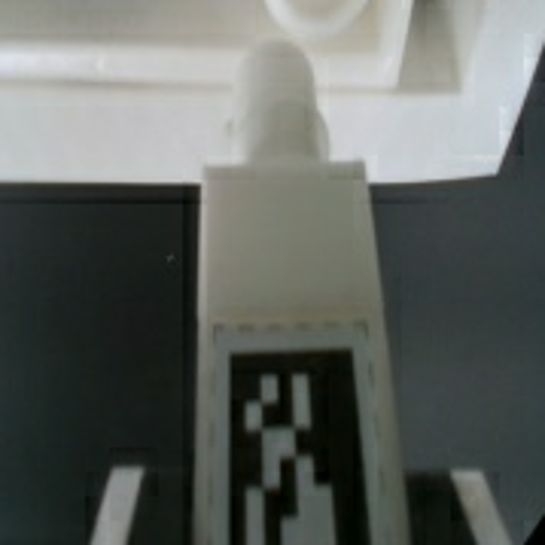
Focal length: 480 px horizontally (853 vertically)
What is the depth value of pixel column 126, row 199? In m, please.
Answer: It's about 0.191m away.
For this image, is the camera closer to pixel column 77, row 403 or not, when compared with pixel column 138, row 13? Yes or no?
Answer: No.
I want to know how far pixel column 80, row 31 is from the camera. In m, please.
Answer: Roughly 0.128m from the viewpoint.
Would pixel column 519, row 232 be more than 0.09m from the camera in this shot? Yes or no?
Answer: Yes.
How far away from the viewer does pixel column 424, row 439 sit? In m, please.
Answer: 0.294m, roughly.
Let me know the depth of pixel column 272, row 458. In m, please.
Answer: Roughly 0.071m from the viewpoint.
